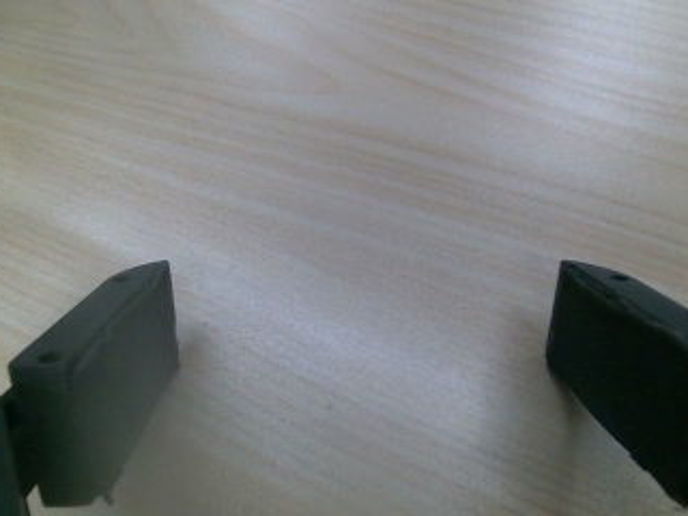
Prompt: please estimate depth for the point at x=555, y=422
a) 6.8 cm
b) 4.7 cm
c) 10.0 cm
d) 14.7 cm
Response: c)

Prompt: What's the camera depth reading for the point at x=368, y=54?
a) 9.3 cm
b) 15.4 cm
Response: b)

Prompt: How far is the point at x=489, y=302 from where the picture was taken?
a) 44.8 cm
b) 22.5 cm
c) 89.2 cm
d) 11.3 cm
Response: d)

